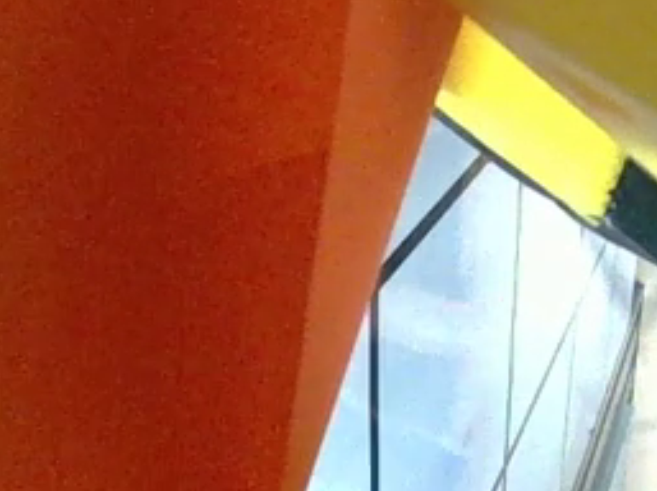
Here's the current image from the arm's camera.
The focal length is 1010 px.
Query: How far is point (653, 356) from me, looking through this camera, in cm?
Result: 63.4 cm
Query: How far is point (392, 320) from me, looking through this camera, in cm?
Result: 17.0 cm
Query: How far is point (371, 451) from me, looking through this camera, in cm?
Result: 17.1 cm
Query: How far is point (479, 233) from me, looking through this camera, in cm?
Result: 21.8 cm
